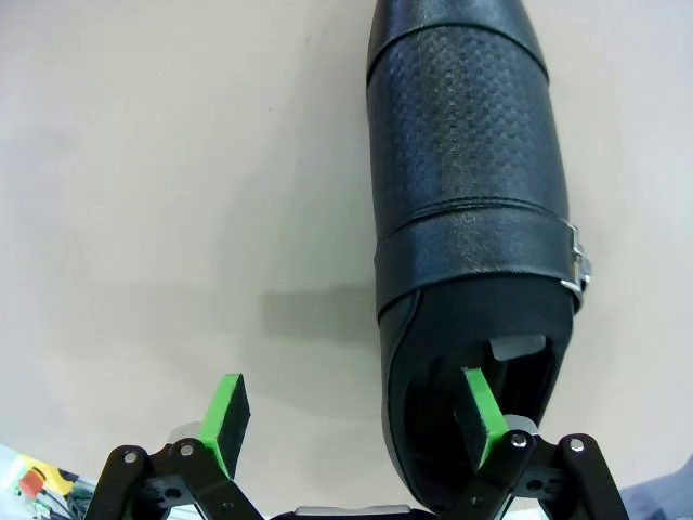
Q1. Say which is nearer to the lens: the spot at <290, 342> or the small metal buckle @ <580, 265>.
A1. The small metal buckle @ <580, 265>.

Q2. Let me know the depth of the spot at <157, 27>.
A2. ~0.167 meters.

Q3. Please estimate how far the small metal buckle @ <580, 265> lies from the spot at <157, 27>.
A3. ~0.229 meters.

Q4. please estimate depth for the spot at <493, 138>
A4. ~0.120 meters.

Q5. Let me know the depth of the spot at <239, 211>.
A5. ~0.198 meters.

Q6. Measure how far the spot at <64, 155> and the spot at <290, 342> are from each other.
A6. ~0.183 meters.

